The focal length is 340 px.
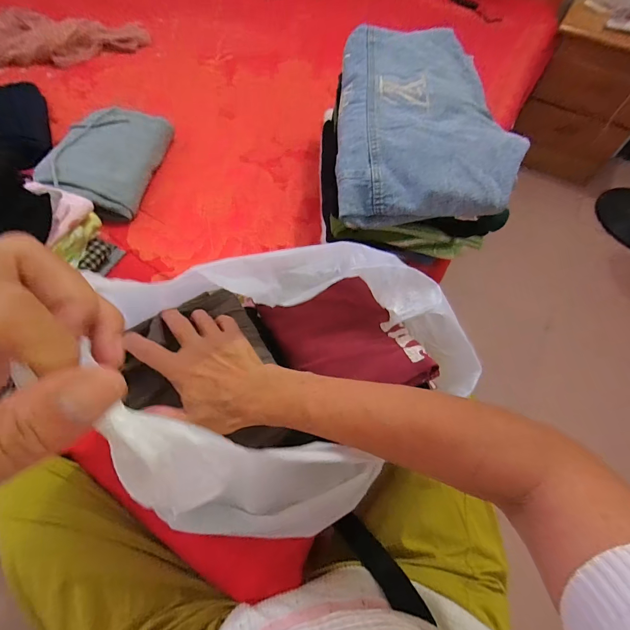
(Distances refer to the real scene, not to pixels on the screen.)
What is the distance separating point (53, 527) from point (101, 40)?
3.944 feet

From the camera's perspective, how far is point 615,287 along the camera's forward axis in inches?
53.34

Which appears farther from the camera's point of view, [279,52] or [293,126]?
[279,52]

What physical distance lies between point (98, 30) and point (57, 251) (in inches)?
33.71

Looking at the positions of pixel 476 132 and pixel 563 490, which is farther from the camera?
pixel 476 132

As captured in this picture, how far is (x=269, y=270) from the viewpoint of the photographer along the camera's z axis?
345 millimetres

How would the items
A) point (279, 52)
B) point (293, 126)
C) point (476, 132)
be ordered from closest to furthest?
point (476, 132), point (293, 126), point (279, 52)

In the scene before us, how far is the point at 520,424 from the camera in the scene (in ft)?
0.790

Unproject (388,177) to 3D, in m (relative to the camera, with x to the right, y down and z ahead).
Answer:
(0.101, -0.188, 0.468)

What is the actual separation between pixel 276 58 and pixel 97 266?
0.871 meters

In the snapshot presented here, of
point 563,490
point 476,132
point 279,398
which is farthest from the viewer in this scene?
point 476,132

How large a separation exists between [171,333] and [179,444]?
216 millimetres

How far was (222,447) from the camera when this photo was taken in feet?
0.620

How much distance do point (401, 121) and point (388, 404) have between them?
438mm

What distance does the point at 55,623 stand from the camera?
35.9cm

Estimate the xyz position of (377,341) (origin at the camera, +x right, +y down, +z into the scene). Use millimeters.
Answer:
(73, 31, 403)

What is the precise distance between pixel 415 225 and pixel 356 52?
1.201ft

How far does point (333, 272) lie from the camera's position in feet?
1.324

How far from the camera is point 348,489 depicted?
397 mm

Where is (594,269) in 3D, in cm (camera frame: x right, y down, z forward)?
(114.7, -18.7, 140.7)

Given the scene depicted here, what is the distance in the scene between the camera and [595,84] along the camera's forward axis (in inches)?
53.44

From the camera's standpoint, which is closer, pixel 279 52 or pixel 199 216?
pixel 199 216

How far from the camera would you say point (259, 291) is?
0.337 m
